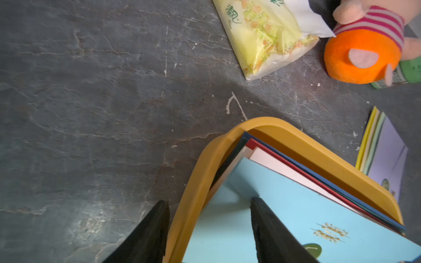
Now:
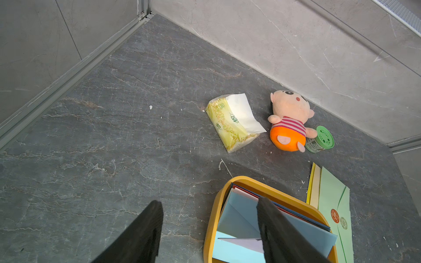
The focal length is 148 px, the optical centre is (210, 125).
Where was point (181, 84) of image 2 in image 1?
out of view
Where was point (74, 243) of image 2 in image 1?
out of view
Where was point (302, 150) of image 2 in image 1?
[390, 81]
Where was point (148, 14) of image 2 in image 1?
out of view
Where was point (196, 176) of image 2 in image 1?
[179, 126]
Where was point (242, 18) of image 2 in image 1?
out of view
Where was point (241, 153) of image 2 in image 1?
[271, 83]
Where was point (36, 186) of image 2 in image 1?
out of view
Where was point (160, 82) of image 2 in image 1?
out of view
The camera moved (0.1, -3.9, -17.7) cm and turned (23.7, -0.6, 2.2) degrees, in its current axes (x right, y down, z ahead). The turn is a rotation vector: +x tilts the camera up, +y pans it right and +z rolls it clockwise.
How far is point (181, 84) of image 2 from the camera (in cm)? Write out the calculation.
Match in image 1: out of view, so can't triangulate
Depth by eye ~ 40.7 cm
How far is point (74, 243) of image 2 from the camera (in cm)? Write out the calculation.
Match in image 1: out of view, so can't triangulate
Depth by eye ~ 21.3 cm
